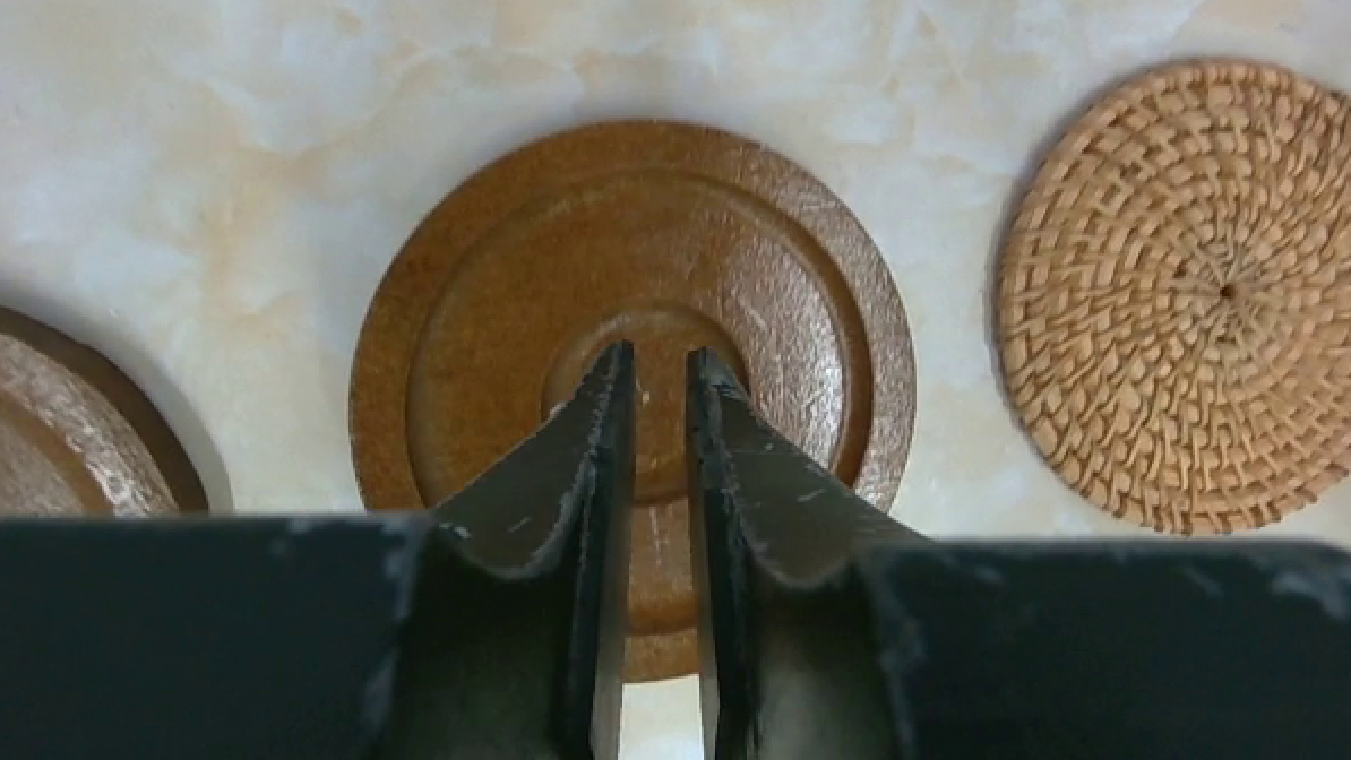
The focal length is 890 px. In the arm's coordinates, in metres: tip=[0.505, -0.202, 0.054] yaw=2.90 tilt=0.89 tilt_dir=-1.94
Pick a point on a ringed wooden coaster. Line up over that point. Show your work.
Ringed wooden coaster: at (673, 238)
Spot straight below the gripper: (646, 356)
Offset right in the picture: about 0.005 m
Offset up in the picture: about 0.023 m
Picture right, in the arm's axes = (cos(yaw), sin(yaw)) = (cos(2.90), sin(2.90)) = (-0.971, 0.239)
Picture up, in the arm's axes = (-sin(yaw), cos(yaw)) = (-0.239, -0.971)
Move = offset right * picture right + offset up * picture up = 0.005 * (-0.971, 0.239) + 0.023 * (-0.239, -0.971) = (-0.010, -0.021) m
Target = tip + move = (0.505, -0.202) + (-0.010, -0.021) = (0.495, -0.223) m
Distance to move = sqrt((-0.010)^2 + (-0.021)^2) = 0.023 m
Already lined up (within 0.02 m)? 0.023 >= 0.02, so no
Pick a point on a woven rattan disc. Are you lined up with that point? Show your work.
Woven rattan disc: at (1184, 268)
Spot straight below the gripper: (646, 356)
Offset right in the picture: about 0.120 m
Offset up in the picture: about 0.016 m
Picture right, in the arm's axes = (cos(yaw), sin(yaw)) = (cos(2.90), sin(2.90)) = (-0.971, 0.239)
Picture up, in the arm's axes = (-sin(yaw), cos(yaw)) = (-0.239, -0.971)
Move = offset right * picture right + offset up * picture up = 0.120 * (-0.971, 0.239) + 0.016 * (-0.239, -0.971) = (-0.120, 0.013) m
Target = tip + move = (0.505, -0.202) + (-0.120, 0.013) = (0.385, -0.189) m
Distance to move = sqrt((-0.120)^2 + 0.013^2) = 0.121 m
Lined up (within 0.02 m)? 0.121 >= 0.02, so no
